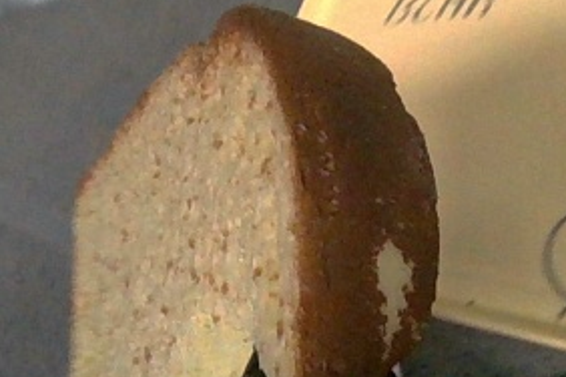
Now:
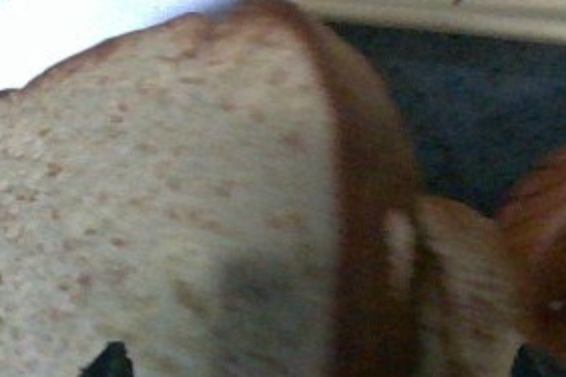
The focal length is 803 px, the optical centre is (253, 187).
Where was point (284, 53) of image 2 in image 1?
moved
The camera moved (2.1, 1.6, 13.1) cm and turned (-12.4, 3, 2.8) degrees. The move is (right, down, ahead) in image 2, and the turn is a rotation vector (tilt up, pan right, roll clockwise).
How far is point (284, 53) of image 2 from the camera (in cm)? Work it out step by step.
In image 1: it moved, so can't triangulate
Depth ≈ 14.5 cm
